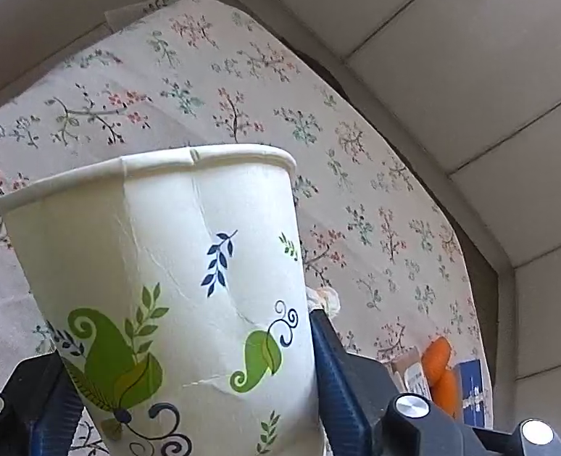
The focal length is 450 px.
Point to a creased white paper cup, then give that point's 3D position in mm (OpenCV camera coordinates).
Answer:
(175,317), at (-18, 16, 74)

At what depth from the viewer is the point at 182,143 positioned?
0.33 m

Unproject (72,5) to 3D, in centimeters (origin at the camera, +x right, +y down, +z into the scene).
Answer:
(-27.9, -31.3, 51.9)

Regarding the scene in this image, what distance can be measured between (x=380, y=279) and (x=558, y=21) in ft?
2.54

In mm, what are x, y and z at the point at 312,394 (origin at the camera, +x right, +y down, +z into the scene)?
(8, 37, 97)

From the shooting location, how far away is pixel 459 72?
91.5cm

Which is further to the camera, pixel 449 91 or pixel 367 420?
pixel 449 91

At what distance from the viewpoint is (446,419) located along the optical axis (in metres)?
0.08

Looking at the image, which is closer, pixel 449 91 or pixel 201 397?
pixel 201 397

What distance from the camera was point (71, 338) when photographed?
0.08 m

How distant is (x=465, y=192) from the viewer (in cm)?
113.3

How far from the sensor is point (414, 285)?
455mm

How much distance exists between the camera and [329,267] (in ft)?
1.24

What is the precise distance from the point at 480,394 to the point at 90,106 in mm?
475

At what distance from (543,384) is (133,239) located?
3.719 feet

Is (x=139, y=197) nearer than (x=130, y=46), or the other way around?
(x=139, y=197)

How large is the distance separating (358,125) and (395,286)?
0.603 ft

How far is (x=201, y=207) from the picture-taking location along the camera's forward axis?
0.256 ft
